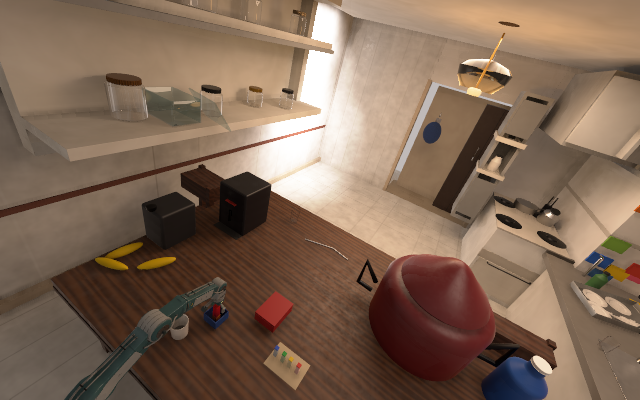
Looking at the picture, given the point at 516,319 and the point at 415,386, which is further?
the point at 516,319

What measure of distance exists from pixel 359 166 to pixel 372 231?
5.985 ft

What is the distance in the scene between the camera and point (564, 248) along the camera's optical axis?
2857 mm

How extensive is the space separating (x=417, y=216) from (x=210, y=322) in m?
4.038

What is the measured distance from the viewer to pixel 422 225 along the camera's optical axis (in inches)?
175.40

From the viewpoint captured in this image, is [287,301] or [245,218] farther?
[245,218]

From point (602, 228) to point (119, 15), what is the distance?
14.488 ft

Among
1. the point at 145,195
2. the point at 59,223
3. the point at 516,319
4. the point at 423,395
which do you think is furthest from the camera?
the point at 516,319

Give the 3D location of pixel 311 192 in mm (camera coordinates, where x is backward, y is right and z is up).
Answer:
(-4524, -149, 131)

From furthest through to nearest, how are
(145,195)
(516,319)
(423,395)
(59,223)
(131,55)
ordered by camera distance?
(516,319) > (145,195) > (59,223) > (131,55) > (423,395)

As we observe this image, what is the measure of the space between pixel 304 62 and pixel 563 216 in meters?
3.847

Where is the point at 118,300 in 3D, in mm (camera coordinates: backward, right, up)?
(-1458, -1138, -568)

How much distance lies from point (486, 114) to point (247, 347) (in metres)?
4.741

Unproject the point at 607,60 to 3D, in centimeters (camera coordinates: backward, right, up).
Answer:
(-239.5, 266.8, 129.4)

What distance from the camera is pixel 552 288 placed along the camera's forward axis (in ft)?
8.404

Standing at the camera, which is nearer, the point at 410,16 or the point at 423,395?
the point at 423,395

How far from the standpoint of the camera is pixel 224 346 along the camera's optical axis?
1385mm

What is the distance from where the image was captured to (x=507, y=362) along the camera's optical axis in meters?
1.404

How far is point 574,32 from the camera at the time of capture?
180.2cm

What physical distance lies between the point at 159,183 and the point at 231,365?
2.059 m

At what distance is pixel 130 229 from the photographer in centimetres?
260.3

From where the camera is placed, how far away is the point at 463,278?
4.571 feet

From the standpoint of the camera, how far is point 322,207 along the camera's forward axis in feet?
13.786
